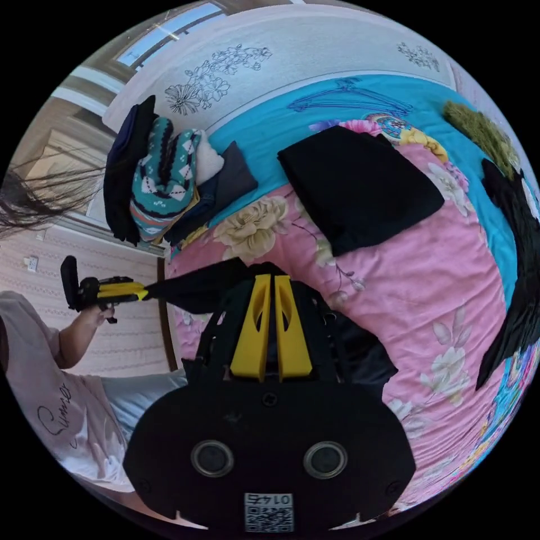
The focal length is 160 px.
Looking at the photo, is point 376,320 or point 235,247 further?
point 235,247

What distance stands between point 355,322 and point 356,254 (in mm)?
187

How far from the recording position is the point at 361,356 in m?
0.349

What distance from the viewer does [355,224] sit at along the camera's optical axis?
391 millimetres

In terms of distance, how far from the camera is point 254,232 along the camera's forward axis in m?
0.579

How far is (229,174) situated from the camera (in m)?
0.615

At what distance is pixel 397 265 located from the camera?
0.353m

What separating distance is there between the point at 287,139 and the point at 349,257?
0.582 m

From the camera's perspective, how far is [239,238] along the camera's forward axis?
0.598m

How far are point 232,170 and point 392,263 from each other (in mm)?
723

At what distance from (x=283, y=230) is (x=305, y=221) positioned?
79 mm

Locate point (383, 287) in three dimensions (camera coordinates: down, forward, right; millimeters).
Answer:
(32, 364, 305)

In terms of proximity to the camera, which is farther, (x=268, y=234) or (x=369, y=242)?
(x=268, y=234)

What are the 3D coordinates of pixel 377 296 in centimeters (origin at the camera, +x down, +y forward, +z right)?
(5.5, 36.9, 28.7)

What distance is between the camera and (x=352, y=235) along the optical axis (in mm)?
394

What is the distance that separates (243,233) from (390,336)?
0.601 m

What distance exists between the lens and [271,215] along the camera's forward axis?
554 millimetres

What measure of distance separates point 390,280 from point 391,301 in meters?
0.056

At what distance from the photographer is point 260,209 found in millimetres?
579

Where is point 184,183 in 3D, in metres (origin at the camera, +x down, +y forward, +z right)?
(-0.379, 0.524, -0.356)
